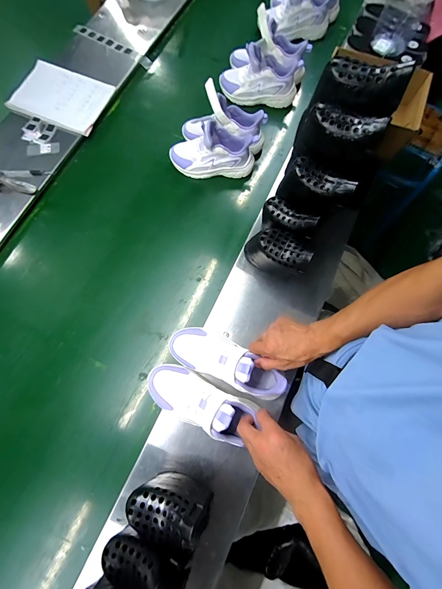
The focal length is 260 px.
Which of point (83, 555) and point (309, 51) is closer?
point (83, 555)

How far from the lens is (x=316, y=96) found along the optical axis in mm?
541

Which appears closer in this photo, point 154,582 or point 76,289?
point 154,582

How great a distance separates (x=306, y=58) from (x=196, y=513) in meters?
1.165

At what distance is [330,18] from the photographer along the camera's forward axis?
0.878 metres

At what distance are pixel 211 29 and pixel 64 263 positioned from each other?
103.3 centimetres

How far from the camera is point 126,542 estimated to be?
1.367 feet

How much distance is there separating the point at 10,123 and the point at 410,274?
1061 mm

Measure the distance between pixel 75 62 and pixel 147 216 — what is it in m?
0.667

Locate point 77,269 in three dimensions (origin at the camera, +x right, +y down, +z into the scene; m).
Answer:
(-0.365, -0.063, 0.665)

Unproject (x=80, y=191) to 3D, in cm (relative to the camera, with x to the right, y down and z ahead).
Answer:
(-40.4, -29.8, 75.6)

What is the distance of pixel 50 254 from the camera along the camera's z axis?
675mm

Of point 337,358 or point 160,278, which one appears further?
point 160,278

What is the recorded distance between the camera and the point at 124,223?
0.736m

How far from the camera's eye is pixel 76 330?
633mm

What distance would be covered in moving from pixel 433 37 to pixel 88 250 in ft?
4.110

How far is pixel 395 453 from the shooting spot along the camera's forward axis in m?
0.250

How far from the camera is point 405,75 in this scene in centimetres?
45.7

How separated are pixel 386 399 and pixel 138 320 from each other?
0.530m

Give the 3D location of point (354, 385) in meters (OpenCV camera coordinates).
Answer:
(0.160, 0.109, 0.315)

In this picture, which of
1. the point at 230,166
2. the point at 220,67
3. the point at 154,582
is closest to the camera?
the point at 154,582

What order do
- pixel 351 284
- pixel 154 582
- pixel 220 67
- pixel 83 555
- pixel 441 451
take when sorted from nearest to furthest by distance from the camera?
pixel 441 451 → pixel 154 582 → pixel 83 555 → pixel 220 67 → pixel 351 284

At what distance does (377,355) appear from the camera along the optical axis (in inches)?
12.56
